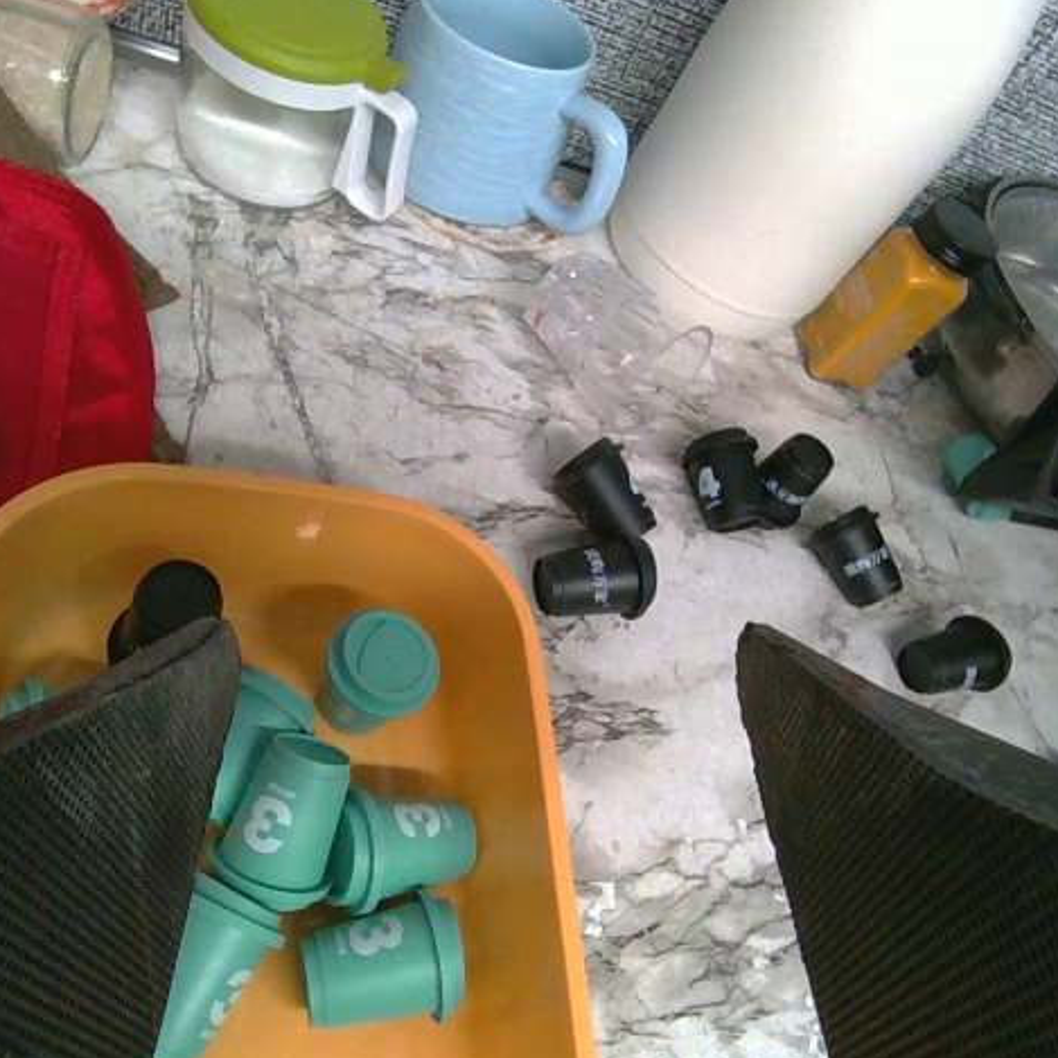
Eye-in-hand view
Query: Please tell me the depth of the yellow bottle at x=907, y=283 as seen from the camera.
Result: 453 mm.
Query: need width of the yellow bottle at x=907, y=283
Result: 52 mm.
